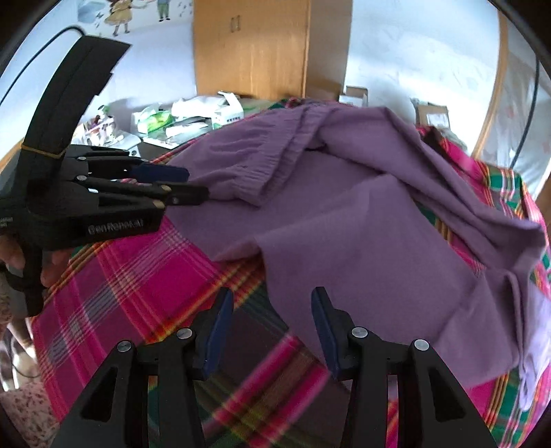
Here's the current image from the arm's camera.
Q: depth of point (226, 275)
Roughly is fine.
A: Depth: 155 millimetres.
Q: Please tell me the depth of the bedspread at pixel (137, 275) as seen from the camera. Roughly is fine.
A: I'd say 150 millimetres.
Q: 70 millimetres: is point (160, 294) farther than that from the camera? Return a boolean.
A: True
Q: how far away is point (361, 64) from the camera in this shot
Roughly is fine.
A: It's roughly 941 millimetres from the lens.
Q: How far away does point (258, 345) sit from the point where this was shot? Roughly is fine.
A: Point (258, 345) sits about 122 millimetres away.
